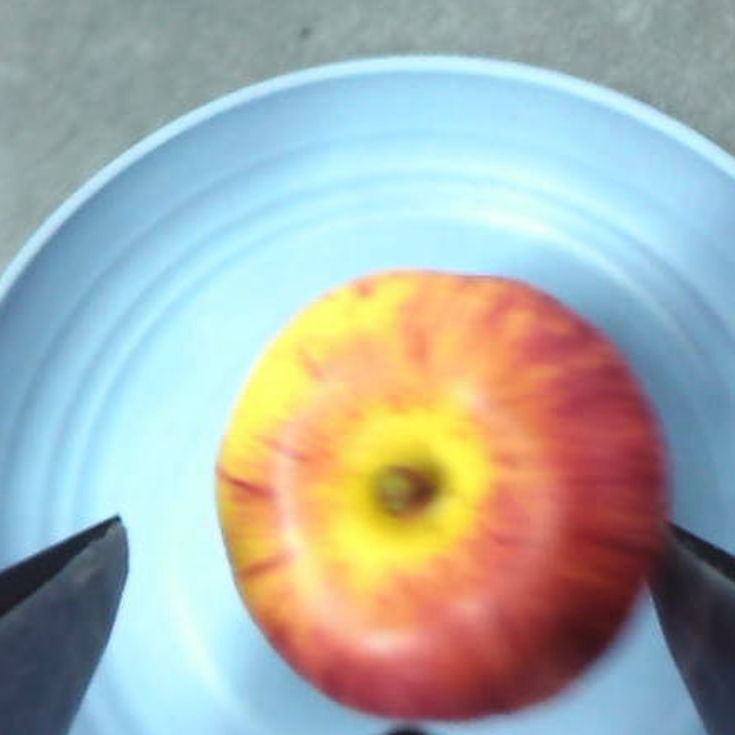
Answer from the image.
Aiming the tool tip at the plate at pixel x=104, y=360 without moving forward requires 7.3 centimetres left and 1.2 centimetres up.
